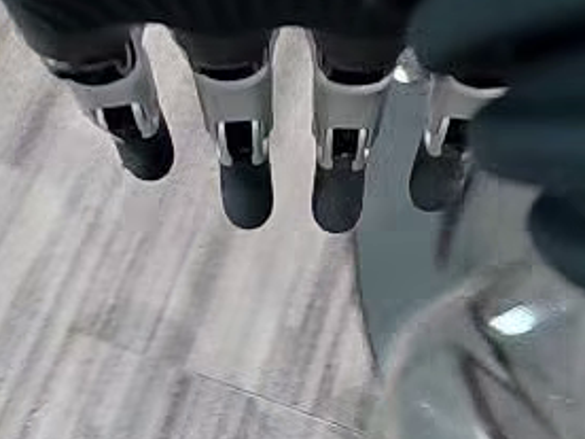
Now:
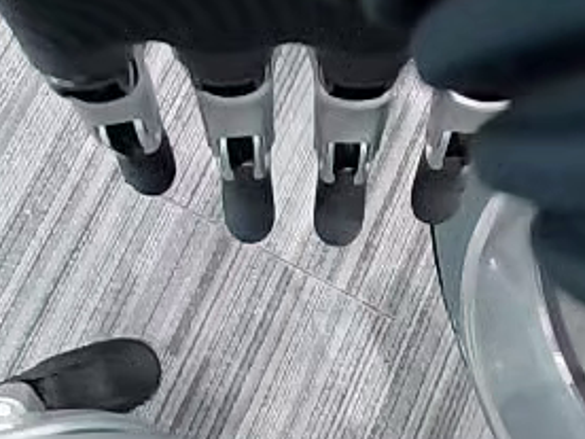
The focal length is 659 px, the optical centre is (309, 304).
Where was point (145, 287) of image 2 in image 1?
[108, 438]
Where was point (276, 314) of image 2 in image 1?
out of view
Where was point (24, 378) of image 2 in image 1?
out of view
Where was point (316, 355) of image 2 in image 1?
out of view
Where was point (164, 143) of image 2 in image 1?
moved
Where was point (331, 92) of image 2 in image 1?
moved
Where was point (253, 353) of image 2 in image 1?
out of view
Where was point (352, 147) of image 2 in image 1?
moved
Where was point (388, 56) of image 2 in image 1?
on the gripper
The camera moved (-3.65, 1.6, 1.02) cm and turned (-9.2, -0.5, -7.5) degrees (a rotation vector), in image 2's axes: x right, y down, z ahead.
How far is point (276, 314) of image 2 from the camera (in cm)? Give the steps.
In image 1: out of view, so can't triangulate
Depth by eye ≈ 64.0 cm
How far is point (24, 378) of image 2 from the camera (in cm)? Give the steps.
In image 1: out of view, so can't triangulate
Depth by eye ≈ 55.1 cm
